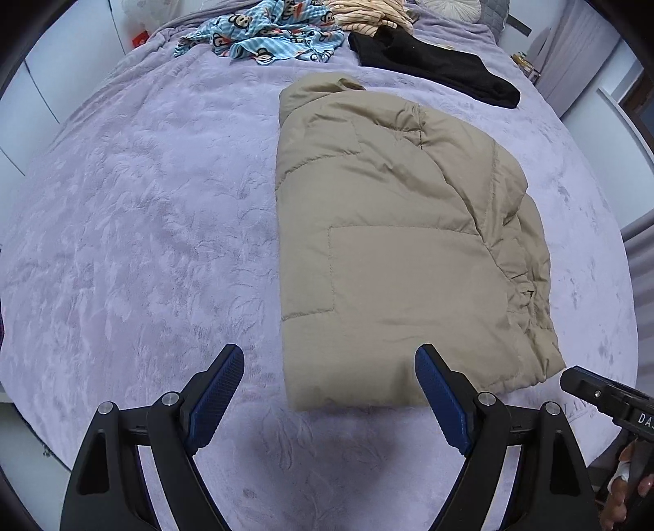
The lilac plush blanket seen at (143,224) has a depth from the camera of 25.4 cm.
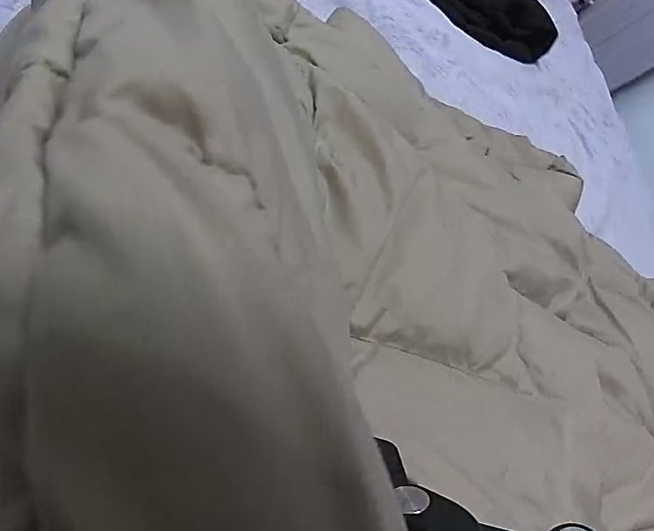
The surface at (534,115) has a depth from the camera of 57.7 cm.
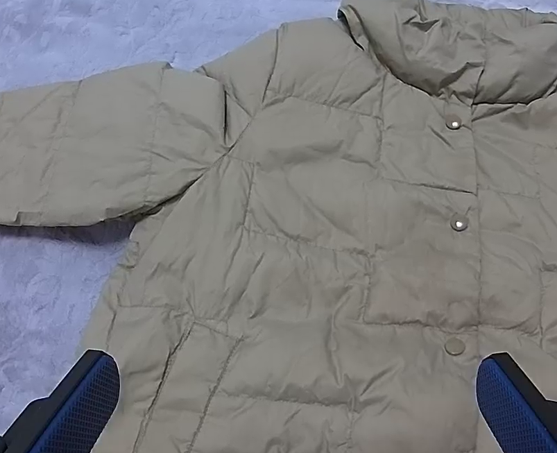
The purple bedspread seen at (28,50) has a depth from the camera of 43.1 cm.
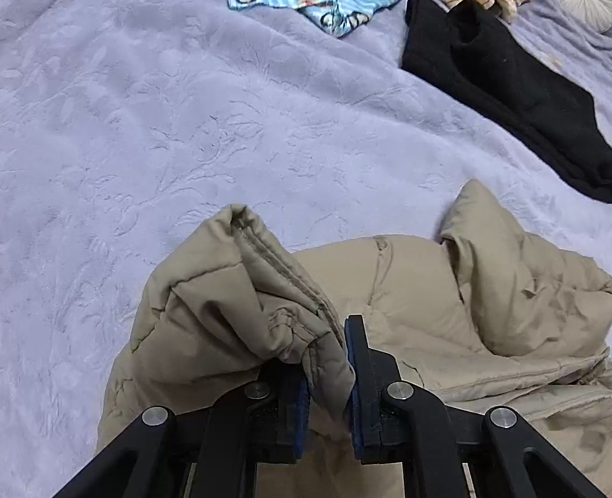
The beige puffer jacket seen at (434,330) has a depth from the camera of 21.5 cm.
